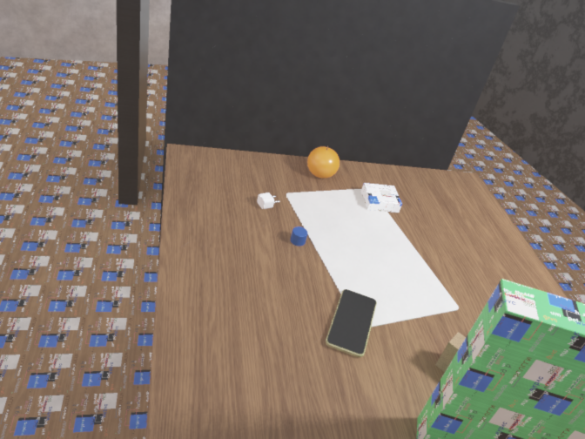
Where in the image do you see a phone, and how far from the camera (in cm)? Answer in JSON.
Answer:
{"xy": [352, 323], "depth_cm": 92.9}

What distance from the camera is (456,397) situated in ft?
2.231

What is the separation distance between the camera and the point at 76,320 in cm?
183.1

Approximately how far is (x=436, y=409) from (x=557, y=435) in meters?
0.161

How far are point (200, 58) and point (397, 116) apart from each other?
0.585m

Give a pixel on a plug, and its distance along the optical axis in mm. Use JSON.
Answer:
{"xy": [266, 200], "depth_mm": 1147}

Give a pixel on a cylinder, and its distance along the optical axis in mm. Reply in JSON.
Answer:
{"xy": [299, 236], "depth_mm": 1068}

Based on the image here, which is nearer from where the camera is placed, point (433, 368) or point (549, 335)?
point (549, 335)

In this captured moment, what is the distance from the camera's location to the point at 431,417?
2.423 ft

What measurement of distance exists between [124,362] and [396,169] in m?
1.079

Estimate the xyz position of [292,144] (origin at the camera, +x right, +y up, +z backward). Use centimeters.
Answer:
(0.3, 22.3, -153.9)

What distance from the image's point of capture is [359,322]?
3.065 feet

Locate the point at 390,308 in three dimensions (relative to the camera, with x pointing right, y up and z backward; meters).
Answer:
(0.189, -0.172, -0.988)

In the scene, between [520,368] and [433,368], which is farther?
[433,368]

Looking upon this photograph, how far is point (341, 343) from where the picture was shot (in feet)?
2.916

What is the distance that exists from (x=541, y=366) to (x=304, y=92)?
101.8 cm

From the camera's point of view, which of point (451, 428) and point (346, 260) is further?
point (346, 260)

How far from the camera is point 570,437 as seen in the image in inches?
26.49

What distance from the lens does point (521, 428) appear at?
0.686 m

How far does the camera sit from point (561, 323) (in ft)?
1.895

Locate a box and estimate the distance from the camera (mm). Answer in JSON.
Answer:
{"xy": [380, 198], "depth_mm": 1233}
